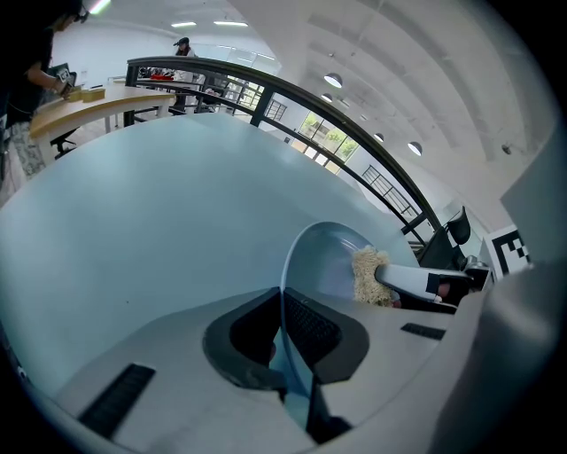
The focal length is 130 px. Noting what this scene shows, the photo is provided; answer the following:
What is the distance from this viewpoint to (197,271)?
0.101 metres

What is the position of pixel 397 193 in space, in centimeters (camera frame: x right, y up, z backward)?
(409.6, 93.3, -376.7)

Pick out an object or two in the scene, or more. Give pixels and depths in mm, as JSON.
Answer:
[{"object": "sponge", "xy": [370, 276], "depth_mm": 153}]

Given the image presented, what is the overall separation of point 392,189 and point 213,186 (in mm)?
5753

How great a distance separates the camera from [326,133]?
5.295 meters

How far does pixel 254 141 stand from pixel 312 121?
6.562 m

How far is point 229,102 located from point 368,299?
3.454ft

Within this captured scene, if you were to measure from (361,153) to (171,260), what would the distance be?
6.997 meters

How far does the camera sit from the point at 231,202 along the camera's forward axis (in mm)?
173

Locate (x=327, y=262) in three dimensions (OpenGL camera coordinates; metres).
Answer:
(0.063, -0.058, -0.171)

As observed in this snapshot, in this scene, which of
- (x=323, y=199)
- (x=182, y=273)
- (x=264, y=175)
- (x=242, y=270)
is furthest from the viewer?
(x=323, y=199)

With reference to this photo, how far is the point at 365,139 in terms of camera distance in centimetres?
59.8

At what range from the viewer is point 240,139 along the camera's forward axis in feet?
1.103

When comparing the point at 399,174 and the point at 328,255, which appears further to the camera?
the point at 399,174

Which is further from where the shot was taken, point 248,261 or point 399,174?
point 399,174

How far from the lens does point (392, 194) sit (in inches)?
153.44

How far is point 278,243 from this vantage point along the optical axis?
166 millimetres

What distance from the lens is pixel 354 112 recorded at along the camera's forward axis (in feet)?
13.693
